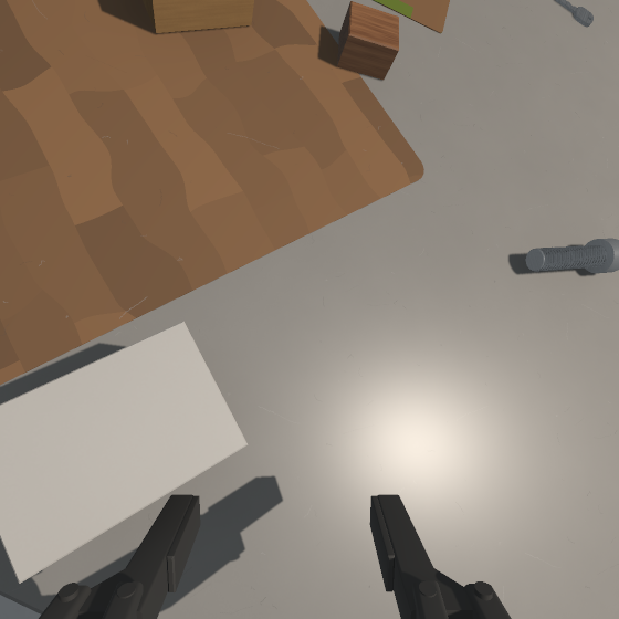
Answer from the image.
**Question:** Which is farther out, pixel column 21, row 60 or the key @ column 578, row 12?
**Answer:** The key @ column 578, row 12.

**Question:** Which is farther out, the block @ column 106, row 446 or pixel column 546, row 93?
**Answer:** Pixel column 546, row 93.

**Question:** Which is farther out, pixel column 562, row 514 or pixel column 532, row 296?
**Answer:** Pixel column 532, row 296.

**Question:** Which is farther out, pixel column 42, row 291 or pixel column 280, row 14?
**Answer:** Pixel column 280, row 14.

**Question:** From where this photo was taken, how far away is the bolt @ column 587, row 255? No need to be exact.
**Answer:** 27 cm.

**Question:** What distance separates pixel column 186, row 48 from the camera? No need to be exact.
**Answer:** 26 cm.

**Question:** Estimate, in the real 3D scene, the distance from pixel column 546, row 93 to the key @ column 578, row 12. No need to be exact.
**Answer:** 13 cm.

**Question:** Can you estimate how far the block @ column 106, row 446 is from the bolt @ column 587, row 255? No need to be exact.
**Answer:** 31 cm.

